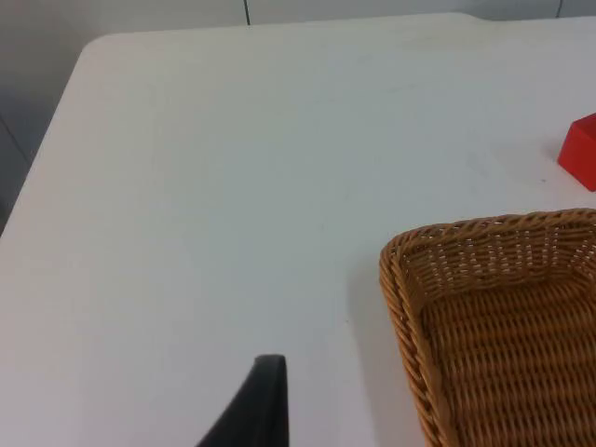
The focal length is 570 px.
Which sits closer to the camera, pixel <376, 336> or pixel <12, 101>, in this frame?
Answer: pixel <376, 336>
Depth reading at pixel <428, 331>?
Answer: ~44.7 centimeters
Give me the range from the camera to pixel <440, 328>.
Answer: ~44.9 centimeters
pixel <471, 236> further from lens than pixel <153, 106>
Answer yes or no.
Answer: no
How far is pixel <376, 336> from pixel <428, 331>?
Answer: ~4.1 centimeters
